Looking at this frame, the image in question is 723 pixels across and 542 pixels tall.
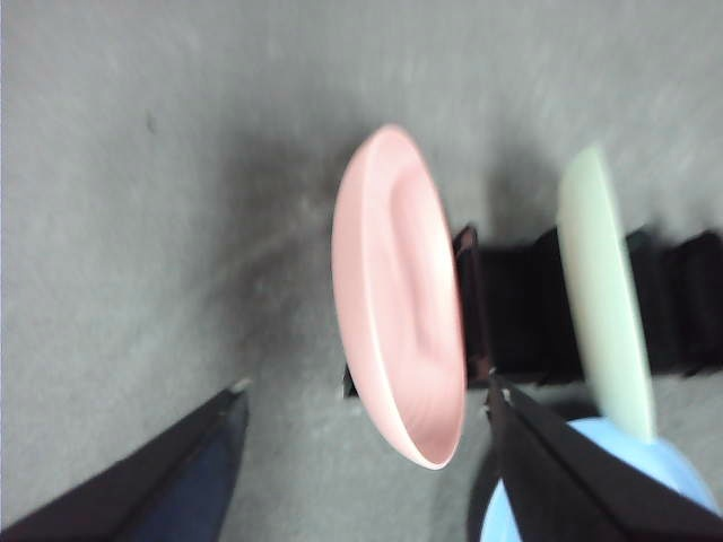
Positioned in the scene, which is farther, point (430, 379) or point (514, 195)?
point (514, 195)

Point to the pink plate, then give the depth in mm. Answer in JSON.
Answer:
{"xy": [398, 296], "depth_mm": 365}

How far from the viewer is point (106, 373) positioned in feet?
1.146

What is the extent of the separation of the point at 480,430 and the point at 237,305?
0.686ft

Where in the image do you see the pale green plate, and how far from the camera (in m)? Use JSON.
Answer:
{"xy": [607, 296], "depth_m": 0.266}

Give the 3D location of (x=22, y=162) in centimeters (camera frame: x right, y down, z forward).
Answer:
(-25.3, -8.0, 37.3)

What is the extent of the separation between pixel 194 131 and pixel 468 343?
10.63 inches

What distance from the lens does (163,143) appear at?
15.80 inches

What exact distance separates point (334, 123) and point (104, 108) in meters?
0.180

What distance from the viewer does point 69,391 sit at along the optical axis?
341 mm

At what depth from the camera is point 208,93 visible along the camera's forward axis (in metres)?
0.422

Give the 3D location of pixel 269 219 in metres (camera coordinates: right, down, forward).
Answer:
(-0.080, -0.041, 0.404)

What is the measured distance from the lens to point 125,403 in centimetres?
34.7

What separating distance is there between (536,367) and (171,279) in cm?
28.3

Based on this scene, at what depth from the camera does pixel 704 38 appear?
0.582 meters

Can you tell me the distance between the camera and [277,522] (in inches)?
13.75

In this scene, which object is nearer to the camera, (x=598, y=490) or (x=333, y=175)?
(x=598, y=490)

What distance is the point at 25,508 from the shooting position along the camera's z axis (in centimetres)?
31.9

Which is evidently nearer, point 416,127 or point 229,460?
point 229,460
